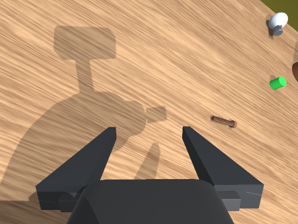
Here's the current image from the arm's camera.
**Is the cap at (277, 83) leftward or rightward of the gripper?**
right

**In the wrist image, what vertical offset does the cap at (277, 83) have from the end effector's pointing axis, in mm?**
up by 30

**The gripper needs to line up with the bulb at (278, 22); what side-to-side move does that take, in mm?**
right by 295

